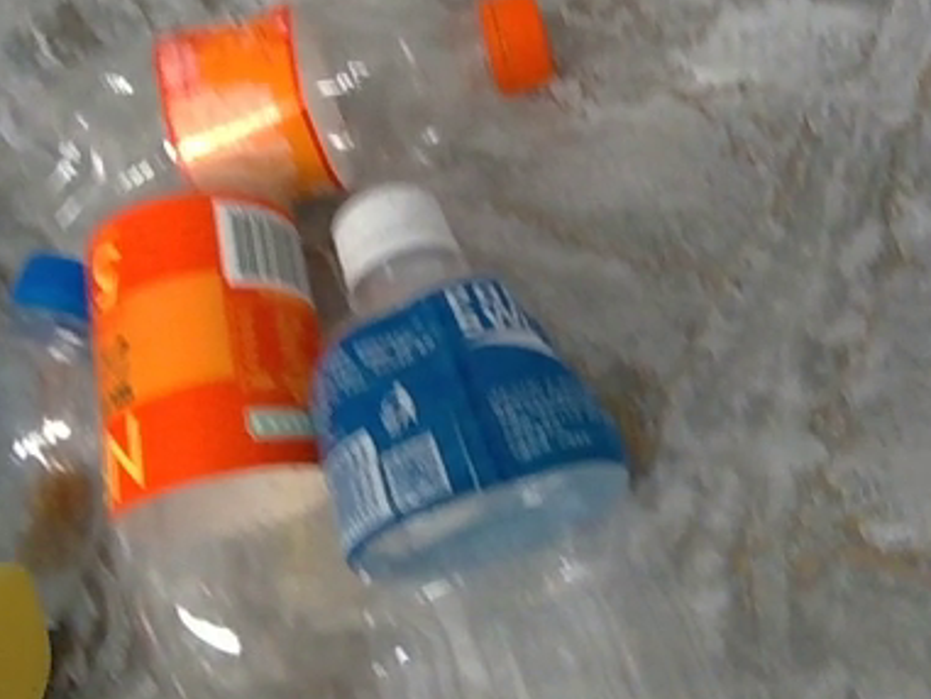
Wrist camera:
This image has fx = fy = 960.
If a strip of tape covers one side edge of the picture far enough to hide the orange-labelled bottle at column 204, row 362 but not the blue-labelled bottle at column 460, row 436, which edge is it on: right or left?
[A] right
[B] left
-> B
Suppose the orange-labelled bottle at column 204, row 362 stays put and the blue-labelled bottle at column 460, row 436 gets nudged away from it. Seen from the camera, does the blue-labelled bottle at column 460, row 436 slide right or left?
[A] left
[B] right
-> B
